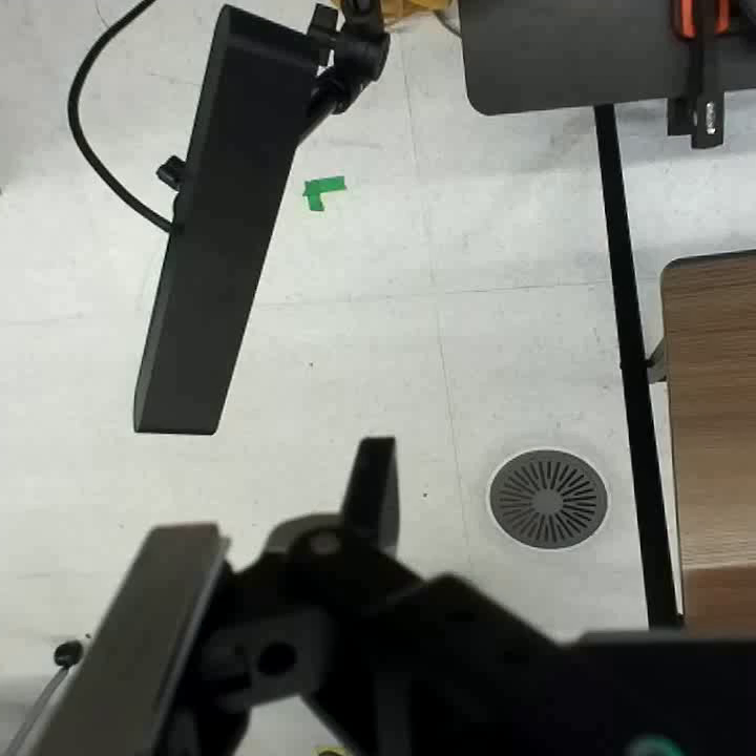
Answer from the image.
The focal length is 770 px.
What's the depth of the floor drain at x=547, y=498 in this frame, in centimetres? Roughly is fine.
163
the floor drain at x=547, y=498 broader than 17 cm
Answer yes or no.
yes
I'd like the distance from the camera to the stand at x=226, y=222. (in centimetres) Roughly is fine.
29
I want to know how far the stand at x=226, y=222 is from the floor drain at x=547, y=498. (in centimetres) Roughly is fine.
140
